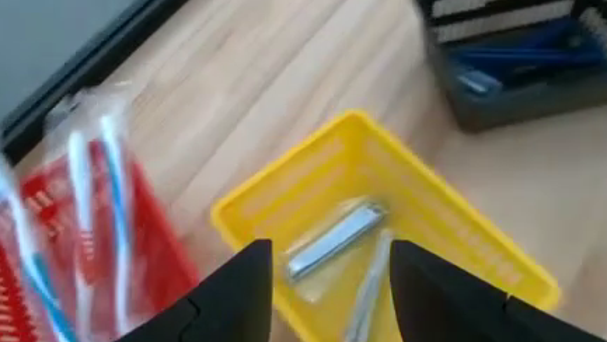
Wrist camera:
camera-nearest of the point at (21, 42) and the point at (474, 6)	point at (474, 6)
line length the point at (582, 149) to the point at (397, 189) (metres)	0.14
Distance (the point at (474, 6), the point at (533, 300)) (metres)	0.23
the point at (397, 189) distance to camera (metres)	0.28
closer to camera (the point at (24, 115) vs the point at (91, 167))	point at (91, 167)
estimated depth of the point at (533, 300) (metres)	0.23
